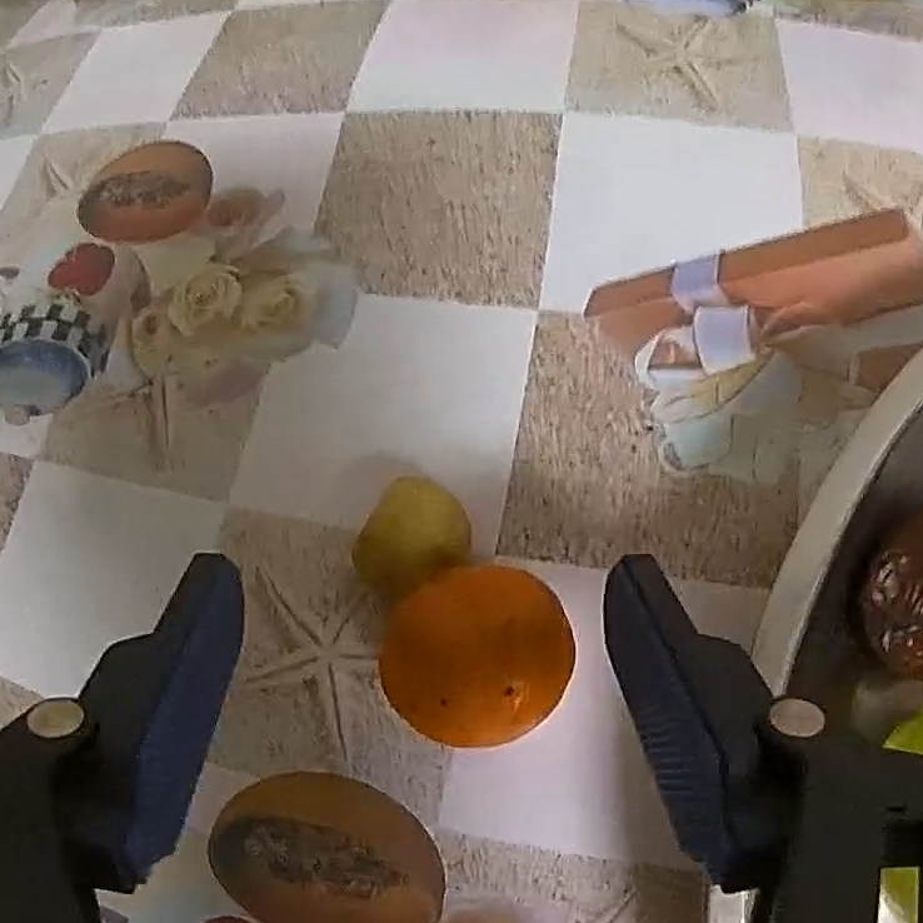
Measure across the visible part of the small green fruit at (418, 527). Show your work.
Physical size ≈ 2.5 cm
Edge pixels: (353, 565), (461, 504)
Size in the image = √((461 − 353)² + (565 − 504)²) = 124 px
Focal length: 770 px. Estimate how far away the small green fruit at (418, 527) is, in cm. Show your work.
Depth = focal length × physical size / size in the image = 770 × 2.5 / 124 = 15.5 cm
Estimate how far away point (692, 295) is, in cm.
17.9
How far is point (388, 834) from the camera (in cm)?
14.0
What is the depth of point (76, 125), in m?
0.262
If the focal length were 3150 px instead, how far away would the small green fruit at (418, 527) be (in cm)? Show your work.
Depth = focal length × physical size / size in the image = 3150 × 2.5 / 124 = 63.5 cm
